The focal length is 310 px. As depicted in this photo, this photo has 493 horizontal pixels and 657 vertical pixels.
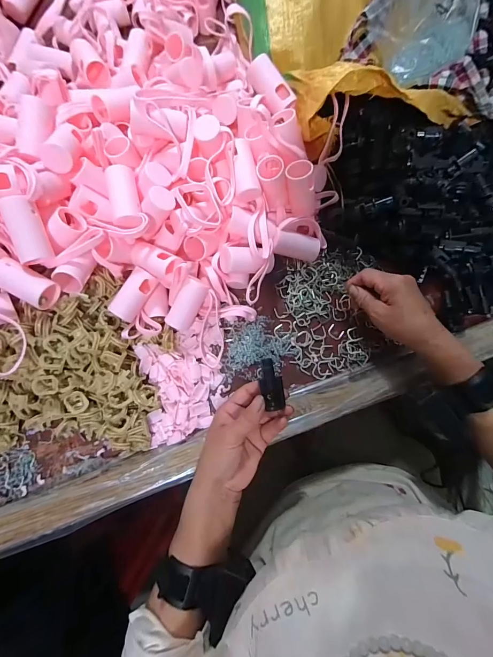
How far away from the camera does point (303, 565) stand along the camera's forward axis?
25.2cm

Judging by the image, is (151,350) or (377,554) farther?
(151,350)

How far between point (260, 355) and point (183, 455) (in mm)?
151

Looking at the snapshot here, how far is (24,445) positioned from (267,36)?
573mm

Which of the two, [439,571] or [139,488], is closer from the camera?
[439,571]

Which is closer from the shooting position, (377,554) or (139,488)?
(377,554)

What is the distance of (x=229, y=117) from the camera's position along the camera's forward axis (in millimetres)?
385

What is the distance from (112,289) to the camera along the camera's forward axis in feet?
1.24

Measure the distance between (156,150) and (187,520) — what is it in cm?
40.7

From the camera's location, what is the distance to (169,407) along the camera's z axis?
38.0 cm

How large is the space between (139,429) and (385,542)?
268mm

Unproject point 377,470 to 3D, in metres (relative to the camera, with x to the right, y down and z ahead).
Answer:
(0.181, 0.196, 0.433)

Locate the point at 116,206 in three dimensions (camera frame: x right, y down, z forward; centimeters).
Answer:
(-14.0, -13.1, 33.8)

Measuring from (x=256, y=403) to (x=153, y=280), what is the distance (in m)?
0.18

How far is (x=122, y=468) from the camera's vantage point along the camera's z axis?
14.48 inches

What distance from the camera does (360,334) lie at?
415mm

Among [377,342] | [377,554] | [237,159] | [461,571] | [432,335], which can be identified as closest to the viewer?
[461,571]

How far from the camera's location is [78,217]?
343 millimetres

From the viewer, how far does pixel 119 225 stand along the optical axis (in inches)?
13.33

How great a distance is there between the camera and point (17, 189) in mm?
299

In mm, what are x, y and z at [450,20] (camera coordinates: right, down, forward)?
(238, -361, 366)

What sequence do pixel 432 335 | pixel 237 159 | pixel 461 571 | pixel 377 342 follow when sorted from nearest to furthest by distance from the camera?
1. pixel 461 571
2. pixel 432 335
3. pixel 237 159
4. pixel 377 342

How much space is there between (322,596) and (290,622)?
28mm
